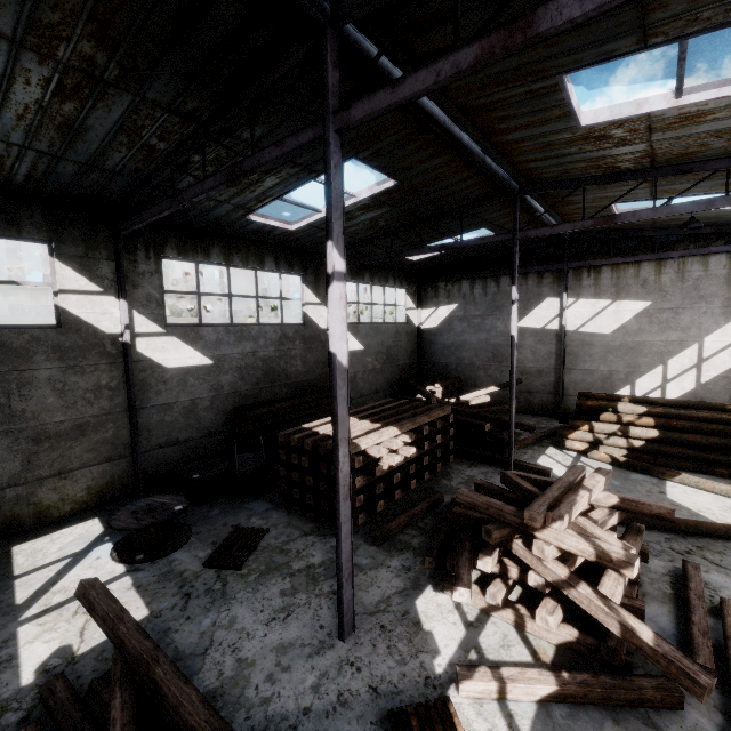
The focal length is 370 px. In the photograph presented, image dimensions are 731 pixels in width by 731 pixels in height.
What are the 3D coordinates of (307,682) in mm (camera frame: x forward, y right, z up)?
(4867, -768, -4221)

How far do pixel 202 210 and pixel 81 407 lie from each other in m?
6.15

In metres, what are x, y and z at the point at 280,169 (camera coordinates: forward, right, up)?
(8.52, -1.98, 4.56)

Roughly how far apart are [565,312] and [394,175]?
1205 centimetres

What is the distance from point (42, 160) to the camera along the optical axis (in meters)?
7.24

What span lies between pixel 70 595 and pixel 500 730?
725cm

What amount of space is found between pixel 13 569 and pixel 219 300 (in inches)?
2195

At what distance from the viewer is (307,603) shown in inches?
246

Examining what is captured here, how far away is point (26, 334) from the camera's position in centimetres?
851

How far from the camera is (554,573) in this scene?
5.31 metres

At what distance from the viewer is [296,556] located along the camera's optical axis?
297 inches

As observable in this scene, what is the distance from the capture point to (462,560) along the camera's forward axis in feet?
19.4

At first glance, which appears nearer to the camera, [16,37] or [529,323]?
[16,37]

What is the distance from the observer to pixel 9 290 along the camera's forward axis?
130 ft

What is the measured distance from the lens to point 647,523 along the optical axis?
8164mm

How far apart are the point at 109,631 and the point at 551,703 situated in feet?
18.7

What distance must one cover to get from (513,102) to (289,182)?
207 inches

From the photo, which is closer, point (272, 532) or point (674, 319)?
point (272, 532)

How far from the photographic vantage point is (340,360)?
5117mm

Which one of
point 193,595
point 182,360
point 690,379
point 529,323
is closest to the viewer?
point 193,595

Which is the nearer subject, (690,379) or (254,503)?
(254,503)

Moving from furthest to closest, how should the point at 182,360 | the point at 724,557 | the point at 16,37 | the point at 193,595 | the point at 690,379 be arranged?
1. the point at 690,379
2. the point at 182,360
3. the point at 724,557
4. the point at 193,595
5. the point at 16,37

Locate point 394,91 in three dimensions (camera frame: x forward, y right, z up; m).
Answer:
(4.16, 0.33, 3.12)
